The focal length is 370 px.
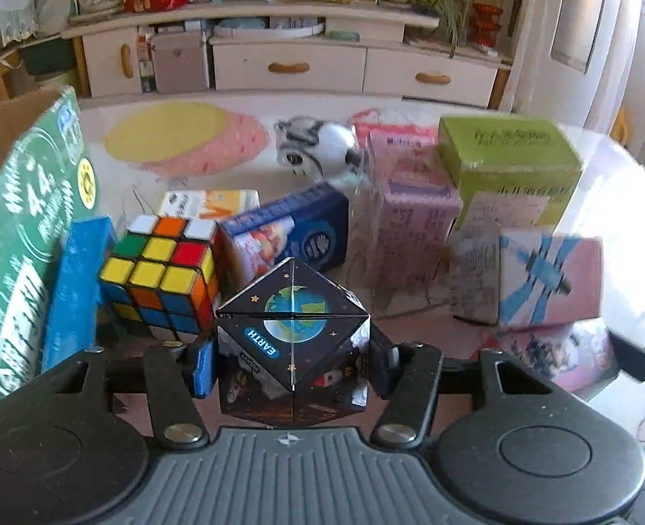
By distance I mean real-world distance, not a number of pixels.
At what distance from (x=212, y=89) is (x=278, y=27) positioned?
31.0 cm

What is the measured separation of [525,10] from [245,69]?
3.156 feet

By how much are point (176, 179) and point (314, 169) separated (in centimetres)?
12.1

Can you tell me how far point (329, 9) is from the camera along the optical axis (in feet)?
2.990

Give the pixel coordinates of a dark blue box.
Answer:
(292, 232)

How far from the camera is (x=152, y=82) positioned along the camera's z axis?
1.047 meters

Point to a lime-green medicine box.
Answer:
(508, 157)

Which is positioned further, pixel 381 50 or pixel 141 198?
pixel 381 50

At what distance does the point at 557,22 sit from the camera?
77.2cm

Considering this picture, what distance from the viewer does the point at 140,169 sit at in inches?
11.82

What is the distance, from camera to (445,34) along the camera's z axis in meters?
0.995

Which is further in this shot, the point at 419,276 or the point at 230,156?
the point at 230,156

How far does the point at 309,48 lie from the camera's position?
99.2cm

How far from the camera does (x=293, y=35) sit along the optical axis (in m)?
0.995

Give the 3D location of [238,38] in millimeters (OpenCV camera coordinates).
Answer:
(-260, -718, 981)

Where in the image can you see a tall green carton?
(28, 247)

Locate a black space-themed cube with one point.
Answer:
[292, 335]

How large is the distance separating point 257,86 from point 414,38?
558 millimetres

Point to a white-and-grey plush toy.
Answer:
[317,149]

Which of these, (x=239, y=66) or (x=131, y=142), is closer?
(x=131, y=142)

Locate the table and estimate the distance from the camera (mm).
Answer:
(410, 330), 214 mm

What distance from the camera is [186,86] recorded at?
106.9 cm

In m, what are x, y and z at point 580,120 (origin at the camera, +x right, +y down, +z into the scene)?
(0.892, -0.456, 0.924)
